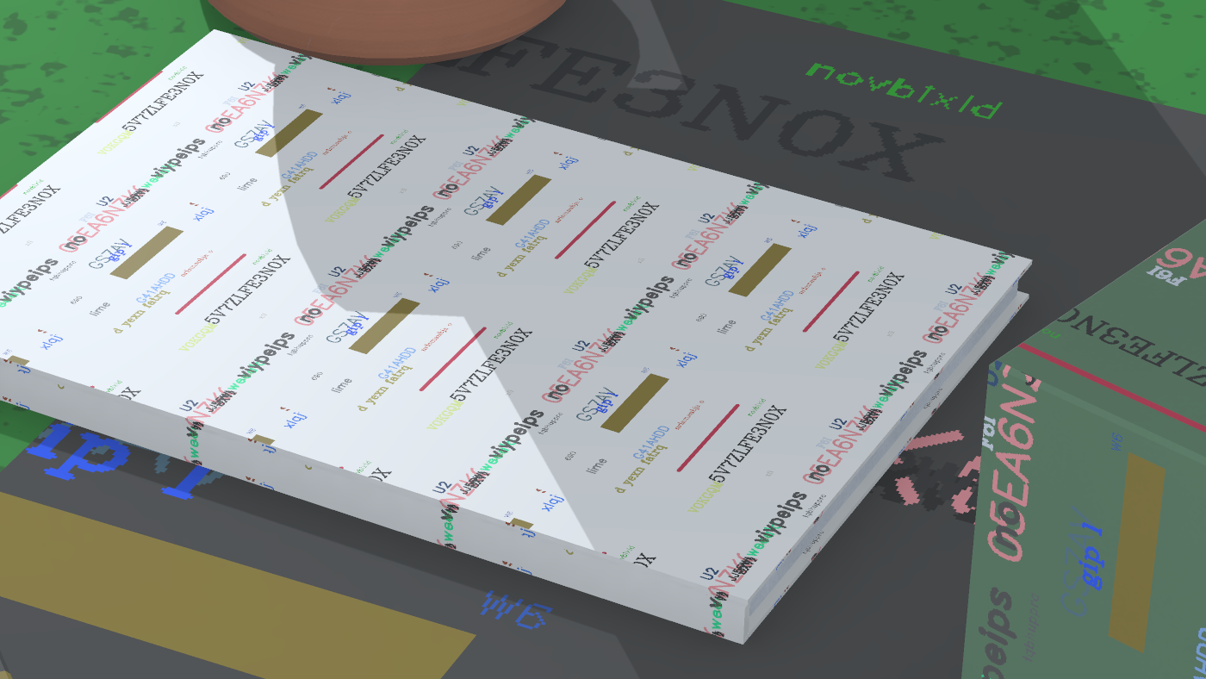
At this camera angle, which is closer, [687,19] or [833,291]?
[833,291]

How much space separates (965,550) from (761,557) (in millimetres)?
42

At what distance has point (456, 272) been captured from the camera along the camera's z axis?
2.647 ft

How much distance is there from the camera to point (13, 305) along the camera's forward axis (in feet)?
2.602

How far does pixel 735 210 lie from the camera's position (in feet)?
2.720

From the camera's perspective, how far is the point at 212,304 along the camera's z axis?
795mm

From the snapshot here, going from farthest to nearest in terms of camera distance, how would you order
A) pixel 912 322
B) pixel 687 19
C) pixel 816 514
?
pixel 687 19 → pixel 912 322 → pixel 816 514

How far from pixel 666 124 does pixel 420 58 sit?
0.187 feet

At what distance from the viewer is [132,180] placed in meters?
0.833

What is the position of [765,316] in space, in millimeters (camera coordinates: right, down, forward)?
(31, -4, 796)

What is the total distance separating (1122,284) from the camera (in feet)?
2.134

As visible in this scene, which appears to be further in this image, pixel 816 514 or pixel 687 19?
pixel 687 19

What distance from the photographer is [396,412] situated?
76.5 cm

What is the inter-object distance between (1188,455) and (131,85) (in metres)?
0.339

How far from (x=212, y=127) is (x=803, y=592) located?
187 mm

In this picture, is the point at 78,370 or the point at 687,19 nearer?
the point at 78,370

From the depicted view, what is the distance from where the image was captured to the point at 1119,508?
2.052 feet

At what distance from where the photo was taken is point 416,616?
0.728 metres

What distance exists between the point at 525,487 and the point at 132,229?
0.385ft

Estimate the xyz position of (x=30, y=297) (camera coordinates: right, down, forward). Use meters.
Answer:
(-0.110, -0.008, 0.796)

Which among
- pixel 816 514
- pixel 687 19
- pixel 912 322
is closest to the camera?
pixel 816 514

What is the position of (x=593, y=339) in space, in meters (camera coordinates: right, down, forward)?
(-0.002, 0.000, 0.788)

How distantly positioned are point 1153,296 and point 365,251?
212 mm
